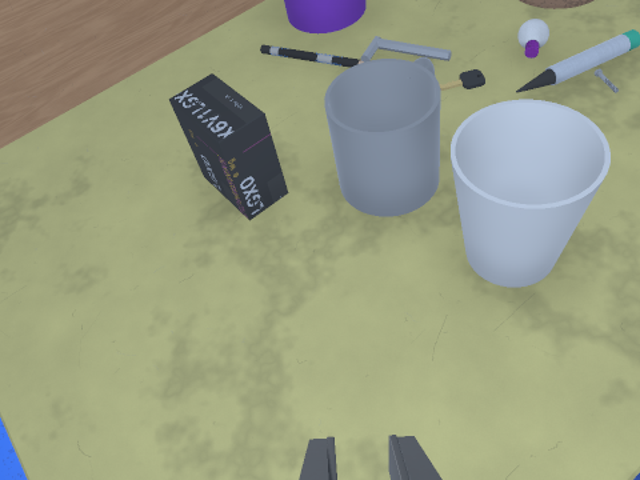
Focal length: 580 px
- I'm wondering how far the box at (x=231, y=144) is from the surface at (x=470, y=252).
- 18.1 centimetres
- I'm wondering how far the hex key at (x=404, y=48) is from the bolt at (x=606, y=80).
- 18.3 centimetres
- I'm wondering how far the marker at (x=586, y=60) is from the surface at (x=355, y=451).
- 38.3 centimetres
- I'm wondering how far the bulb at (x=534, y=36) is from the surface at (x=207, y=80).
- 29.5 centimetres
